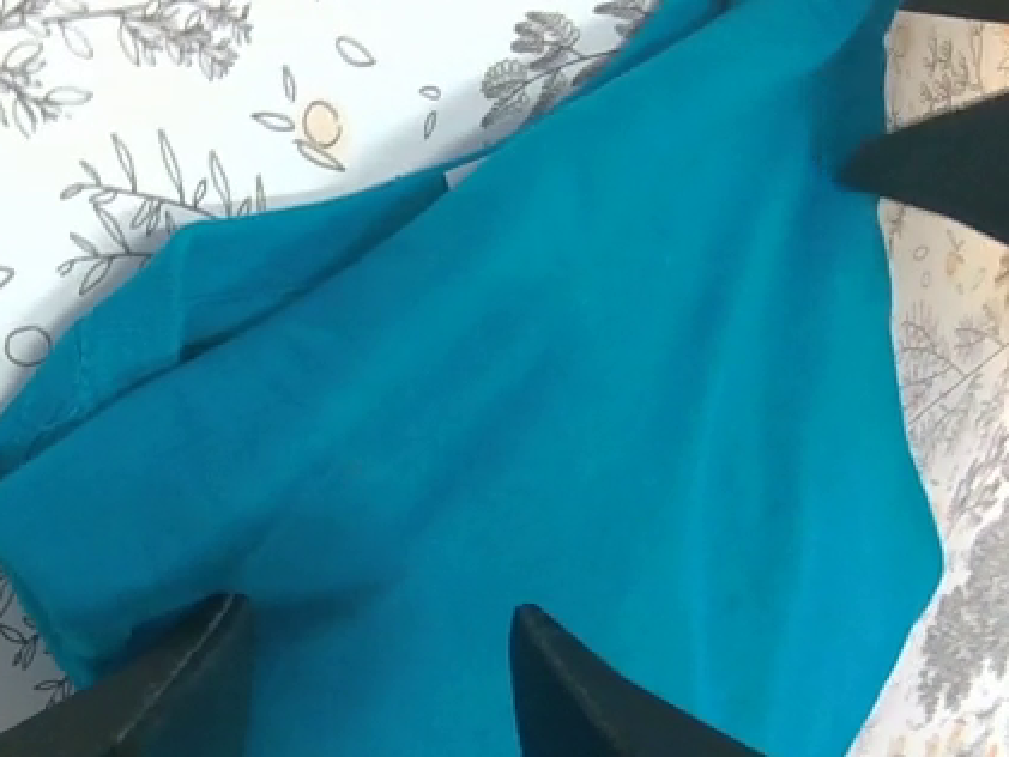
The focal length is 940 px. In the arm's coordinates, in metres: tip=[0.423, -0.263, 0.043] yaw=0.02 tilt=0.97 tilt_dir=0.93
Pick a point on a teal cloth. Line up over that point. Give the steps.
Teal cloth: pixel (583, 384)
Where the gripper would land: (322, 604)
Gap right in the image ~ 0.061 m
Gap up in the image ~ 0.035 m
Image right, in the arm's axes = (cos(yaw), sin(yaw)) = (cos(0.02), sin(0.02)) = (1.000, 0.020)
Image up, in the arm's axes = (-sin(yaw), cos(yaw)) = (-0.020, 1.000)
Move = gap right * image right + gap up * image up = 0.061 * (1.000, 0.020) + 0.035 * (-0.020, 1.000) = (0.060, 0.036) m
New position = tip + move = (0.423, -0.263) + (0.060, 0.036) = (0.483, -0.227) m
Distance to move = sqrt(0.060**2 + 0.036**2) = 0.070 m
Lined up before moving (within 0.02 m)? 0.070 >= 0.02, so no
